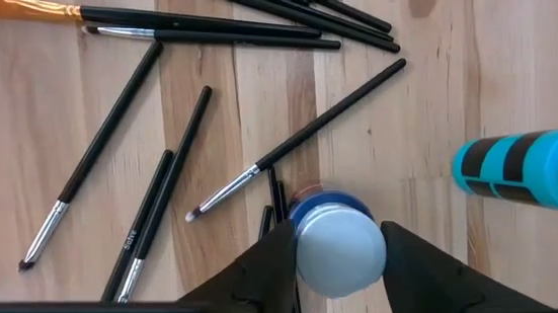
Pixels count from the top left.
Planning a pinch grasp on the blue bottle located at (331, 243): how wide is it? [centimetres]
About 2.4 cm.
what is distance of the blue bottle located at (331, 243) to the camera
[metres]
About 0.094 m.
